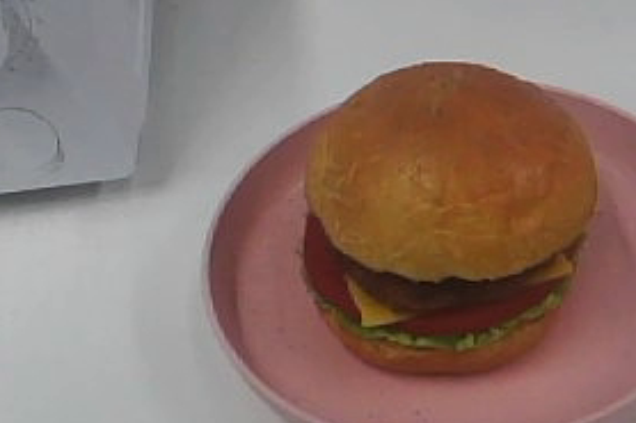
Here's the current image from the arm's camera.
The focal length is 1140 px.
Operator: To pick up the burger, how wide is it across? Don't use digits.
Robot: Four inches.
